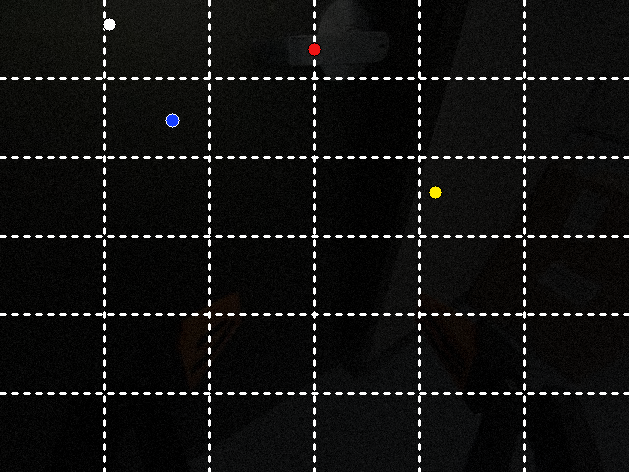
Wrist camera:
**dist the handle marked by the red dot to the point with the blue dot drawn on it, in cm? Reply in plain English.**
approx 16.7 cm

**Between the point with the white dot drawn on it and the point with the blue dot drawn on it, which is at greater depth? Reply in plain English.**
It's the point with the blue dot drawn on it.

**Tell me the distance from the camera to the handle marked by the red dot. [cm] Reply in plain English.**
It's 22.3 cm away.

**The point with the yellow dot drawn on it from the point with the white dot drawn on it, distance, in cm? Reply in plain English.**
They're about 49.6 cm apart.

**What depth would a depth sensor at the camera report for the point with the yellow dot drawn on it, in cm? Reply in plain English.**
46.2 cm or so.

